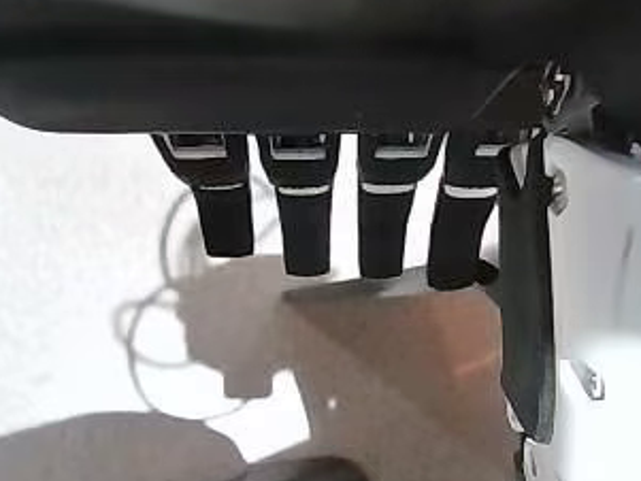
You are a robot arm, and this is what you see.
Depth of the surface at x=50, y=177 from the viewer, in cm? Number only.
51.5
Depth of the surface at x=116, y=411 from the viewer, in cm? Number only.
50.1
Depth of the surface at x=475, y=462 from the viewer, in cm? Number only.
52.4
